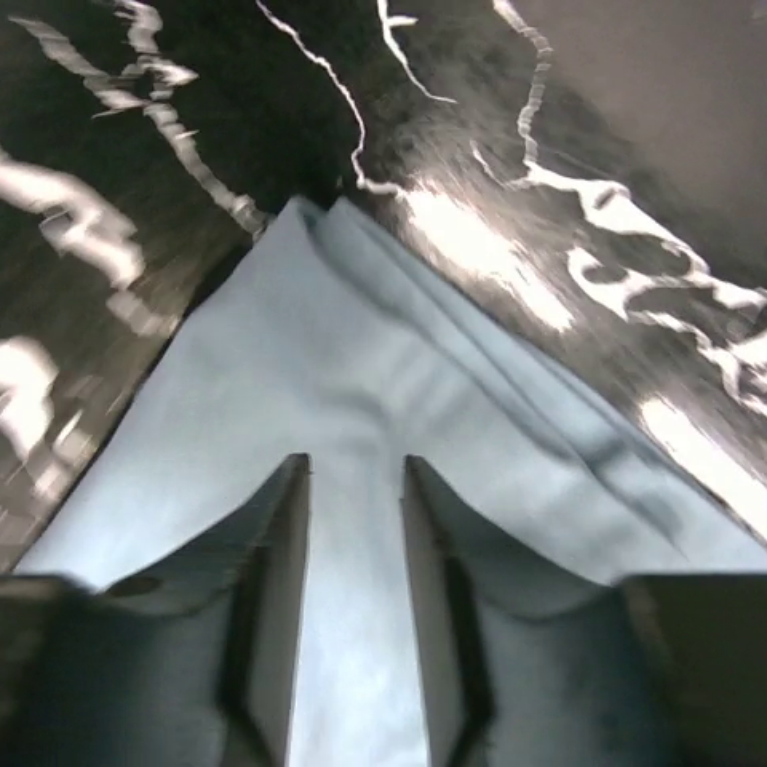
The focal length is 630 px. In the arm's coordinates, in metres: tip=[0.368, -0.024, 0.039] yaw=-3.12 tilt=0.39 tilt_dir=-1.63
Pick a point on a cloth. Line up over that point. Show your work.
Cloth: at (334, 352)
Where the gripper would land: (351, 409)
Error right in the image ≈ -0.005 m
Error up in the image ≈ 0.018 m
Image right, in the arm's axes = (cos(yaw), sin(yaw)) = (cos(-3.12), sin(-3.12)) = (-1.000, -0.022)
Image up, in the arm's axes = (-sin(yaw), cos(yaw)) = (0.022, -1.000)
Move = error right × image right + error up × image up = -0.005 × (-1.000, -0.022) + 0.018 × (0.022, -1.000) = (0.005, -0.018) m
New position = tip + move = (0.368, -0.024) + (0.005, -0.018) = (0.373, -0.042) m
Distance to move = √(0.005² + (-0.018)²) = 0.019 m
Already lined up (within 0.02 m)? 0.019 < 0.02, so yes
